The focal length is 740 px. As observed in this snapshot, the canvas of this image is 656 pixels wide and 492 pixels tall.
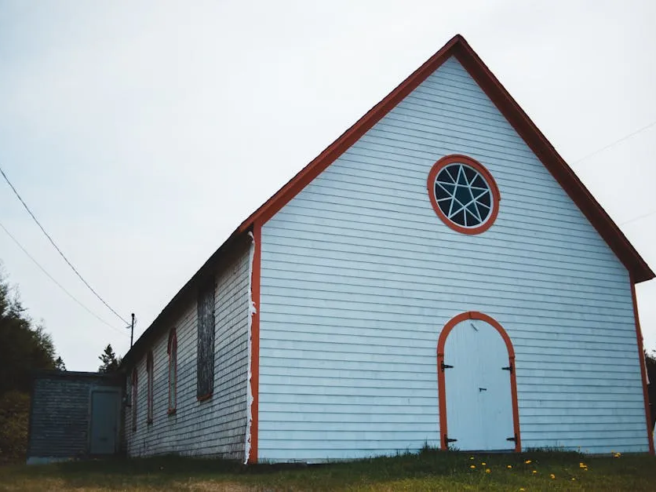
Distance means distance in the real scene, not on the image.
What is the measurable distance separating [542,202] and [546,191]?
341mm

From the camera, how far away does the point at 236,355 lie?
14.1 m

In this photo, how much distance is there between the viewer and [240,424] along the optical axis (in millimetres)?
13270

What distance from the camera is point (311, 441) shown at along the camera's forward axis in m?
13.1

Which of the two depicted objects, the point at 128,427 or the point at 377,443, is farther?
the point at 128,427

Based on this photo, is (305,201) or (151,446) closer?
(305,201)

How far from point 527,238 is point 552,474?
6.91 m

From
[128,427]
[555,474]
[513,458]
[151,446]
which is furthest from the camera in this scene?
[128,427]

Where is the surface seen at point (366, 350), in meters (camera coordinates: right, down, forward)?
(0.74, 1.99, 14.10)

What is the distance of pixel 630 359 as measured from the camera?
1679 centimetres

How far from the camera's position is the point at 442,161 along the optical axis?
16.1 meters

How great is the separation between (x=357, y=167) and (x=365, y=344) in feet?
11.9

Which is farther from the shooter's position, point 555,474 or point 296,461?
point 296,461

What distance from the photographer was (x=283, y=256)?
1384cm

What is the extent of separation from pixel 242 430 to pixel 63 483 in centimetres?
316

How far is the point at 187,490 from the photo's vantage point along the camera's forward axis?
31.9 feet

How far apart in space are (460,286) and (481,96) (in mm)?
4701

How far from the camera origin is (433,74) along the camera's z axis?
16.6 m

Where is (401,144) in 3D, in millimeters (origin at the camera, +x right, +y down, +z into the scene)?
(1564, -2158, 15723)

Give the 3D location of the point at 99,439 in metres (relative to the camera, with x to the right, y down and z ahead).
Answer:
(-9.54, 8.05, 30.87)

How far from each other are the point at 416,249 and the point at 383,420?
11.7 ft

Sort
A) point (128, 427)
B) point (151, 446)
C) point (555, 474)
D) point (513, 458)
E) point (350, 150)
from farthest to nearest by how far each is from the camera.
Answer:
1. point (128, 427)
2. point (151, 446)
3. point (350, 150)
4. point (513, 458)
5. point (555, 474)

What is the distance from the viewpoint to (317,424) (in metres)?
13.3
